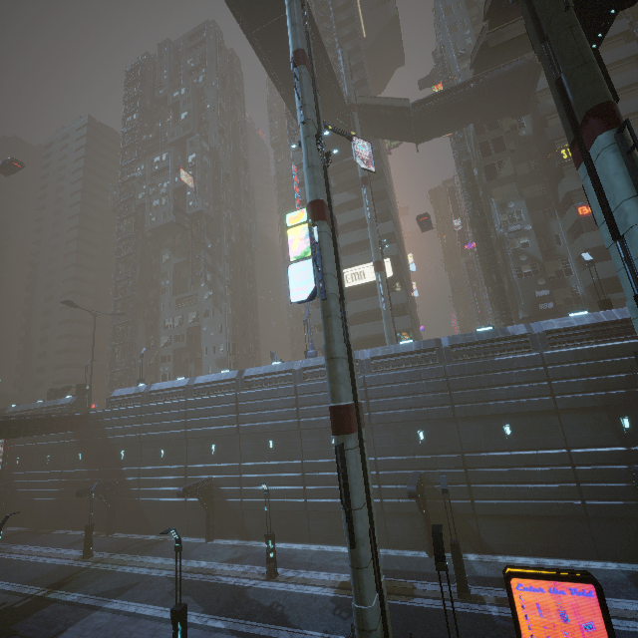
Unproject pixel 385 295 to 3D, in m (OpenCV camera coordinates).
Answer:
(5.90, -2.08, 28.38)

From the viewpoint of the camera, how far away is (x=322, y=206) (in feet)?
47.0

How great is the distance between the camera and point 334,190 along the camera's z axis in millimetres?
43844

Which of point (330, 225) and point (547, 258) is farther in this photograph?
point (547, 258)

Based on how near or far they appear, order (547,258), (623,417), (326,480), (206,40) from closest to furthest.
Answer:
(623,417), (326,480), (547,258), (206,40)

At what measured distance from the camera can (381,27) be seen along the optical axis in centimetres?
5000

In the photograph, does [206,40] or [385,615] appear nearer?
[385,615]

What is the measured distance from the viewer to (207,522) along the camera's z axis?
1065 inches

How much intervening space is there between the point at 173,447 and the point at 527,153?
159 feet

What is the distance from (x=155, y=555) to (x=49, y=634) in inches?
340

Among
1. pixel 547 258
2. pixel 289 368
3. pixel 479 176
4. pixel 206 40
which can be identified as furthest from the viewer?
pixel 206 40

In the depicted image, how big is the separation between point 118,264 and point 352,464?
61.4 metres

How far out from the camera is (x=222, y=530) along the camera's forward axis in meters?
27.2

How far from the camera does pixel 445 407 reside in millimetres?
22391

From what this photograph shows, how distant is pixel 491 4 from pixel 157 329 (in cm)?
5598

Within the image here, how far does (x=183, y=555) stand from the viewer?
24.7 metres

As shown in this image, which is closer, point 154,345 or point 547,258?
point 547,258

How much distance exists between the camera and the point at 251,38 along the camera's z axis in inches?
1102

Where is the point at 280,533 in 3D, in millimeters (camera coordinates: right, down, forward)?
(-3045, 17046, 25312)

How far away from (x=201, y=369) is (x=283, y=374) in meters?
30.1

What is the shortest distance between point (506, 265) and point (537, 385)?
55.5 ft

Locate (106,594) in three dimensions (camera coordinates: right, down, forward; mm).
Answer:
(-13552, 17551, 20312)

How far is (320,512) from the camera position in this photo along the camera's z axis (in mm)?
24453
